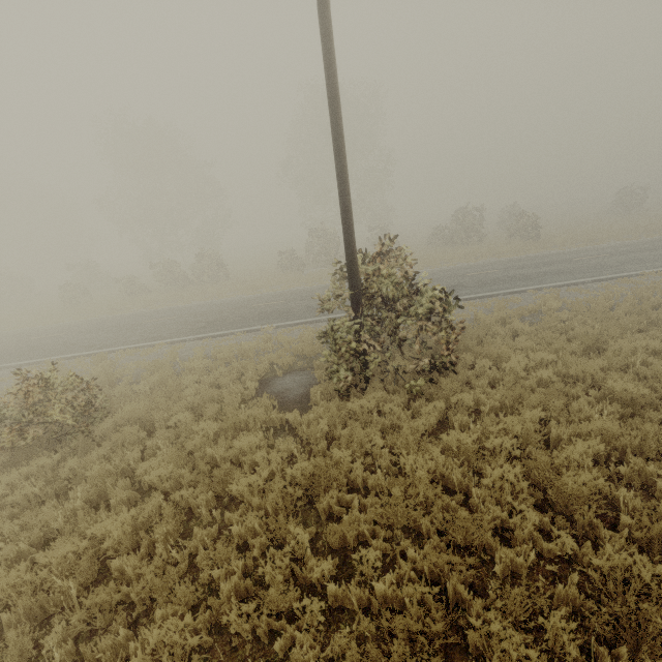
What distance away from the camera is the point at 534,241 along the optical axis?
1016 inches

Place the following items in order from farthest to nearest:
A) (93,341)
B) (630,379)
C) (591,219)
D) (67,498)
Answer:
(591,219), (93,341), (630,379), (67,498)

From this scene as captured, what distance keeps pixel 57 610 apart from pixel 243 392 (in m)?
5.35

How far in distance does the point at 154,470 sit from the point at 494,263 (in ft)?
66.6

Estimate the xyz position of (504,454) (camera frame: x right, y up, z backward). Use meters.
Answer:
(2.92, -2.08, -5.57)

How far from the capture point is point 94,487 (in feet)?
20.0

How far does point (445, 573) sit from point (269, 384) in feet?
22.6

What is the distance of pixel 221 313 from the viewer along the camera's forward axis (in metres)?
17.0

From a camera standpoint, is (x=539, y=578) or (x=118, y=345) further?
(x=118, y=345)

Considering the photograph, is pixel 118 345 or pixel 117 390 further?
pixel 118 345

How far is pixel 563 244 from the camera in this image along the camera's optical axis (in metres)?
23.5

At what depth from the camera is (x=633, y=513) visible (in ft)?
14.3

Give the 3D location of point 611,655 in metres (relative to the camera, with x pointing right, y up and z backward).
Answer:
(2.78, -3.21, -3.27)

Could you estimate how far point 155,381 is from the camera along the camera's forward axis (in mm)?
10148

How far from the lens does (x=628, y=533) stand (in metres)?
4.38

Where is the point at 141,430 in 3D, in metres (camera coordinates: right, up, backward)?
(-4.34, -2.28, -7.57)

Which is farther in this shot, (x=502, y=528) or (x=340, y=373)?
(x=340, y=373)

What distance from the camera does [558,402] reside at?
6496 mm

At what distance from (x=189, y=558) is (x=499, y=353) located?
8156mm

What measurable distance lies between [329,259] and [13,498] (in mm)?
24430

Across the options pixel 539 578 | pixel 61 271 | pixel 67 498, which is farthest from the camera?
pixel 61 271
